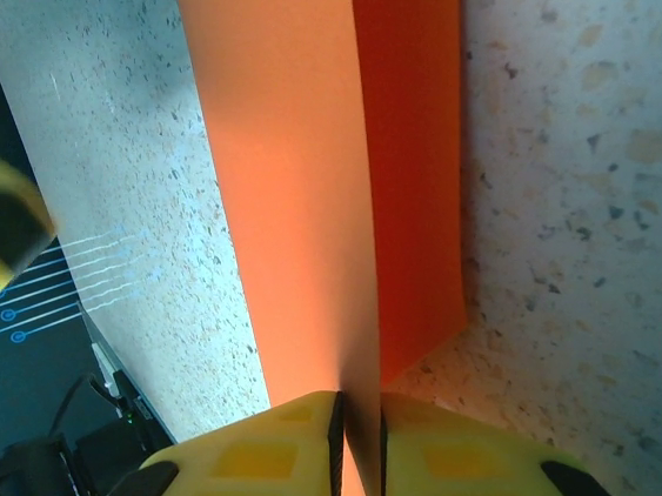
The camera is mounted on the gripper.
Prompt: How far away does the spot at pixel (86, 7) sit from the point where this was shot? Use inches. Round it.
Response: 8 in

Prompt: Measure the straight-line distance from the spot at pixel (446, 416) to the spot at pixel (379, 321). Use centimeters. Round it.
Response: 2 cm

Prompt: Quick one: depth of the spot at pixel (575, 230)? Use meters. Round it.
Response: 0.06 m

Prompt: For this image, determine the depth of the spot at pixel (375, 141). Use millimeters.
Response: 64 mm

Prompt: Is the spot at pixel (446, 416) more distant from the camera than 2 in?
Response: Yes

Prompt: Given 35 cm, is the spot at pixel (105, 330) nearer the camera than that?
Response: No

